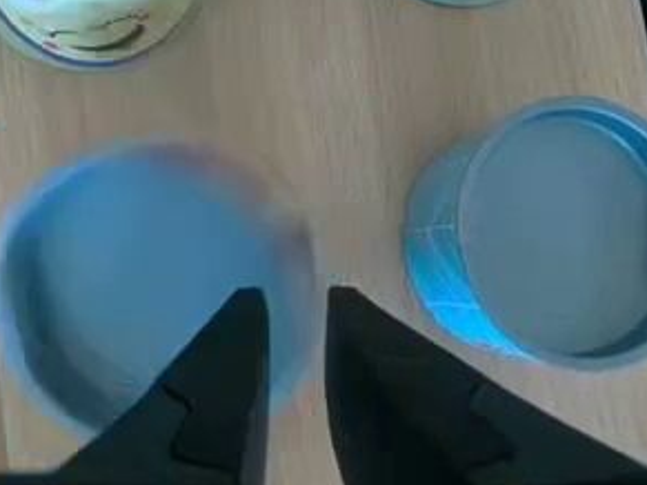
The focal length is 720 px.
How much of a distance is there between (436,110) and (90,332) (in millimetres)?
112

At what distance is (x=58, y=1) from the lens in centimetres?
13.7

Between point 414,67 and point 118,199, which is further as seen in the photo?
point 414,67

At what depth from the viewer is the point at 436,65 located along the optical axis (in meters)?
0.20

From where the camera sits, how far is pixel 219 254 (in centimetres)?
14.9

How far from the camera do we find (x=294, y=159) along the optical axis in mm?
189

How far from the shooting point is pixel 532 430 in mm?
69

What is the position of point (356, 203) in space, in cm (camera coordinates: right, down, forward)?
(0.8, -1.0, 19.4)

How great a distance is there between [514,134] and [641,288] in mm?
47

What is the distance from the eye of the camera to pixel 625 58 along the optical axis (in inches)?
8.59

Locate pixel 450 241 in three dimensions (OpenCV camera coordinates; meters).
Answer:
(0.028, 0.000, 0.168)

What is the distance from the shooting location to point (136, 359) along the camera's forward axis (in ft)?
0.48

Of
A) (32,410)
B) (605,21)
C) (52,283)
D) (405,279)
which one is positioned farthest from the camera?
(605,21)

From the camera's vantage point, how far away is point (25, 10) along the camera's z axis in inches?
5.65

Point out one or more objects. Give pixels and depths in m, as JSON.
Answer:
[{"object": "grey-blue tin", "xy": [554, 234], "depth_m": 0.179}]

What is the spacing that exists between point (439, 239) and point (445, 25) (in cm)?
6.7

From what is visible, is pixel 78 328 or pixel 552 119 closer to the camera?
pixel 78 328

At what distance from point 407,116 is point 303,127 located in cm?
2.9
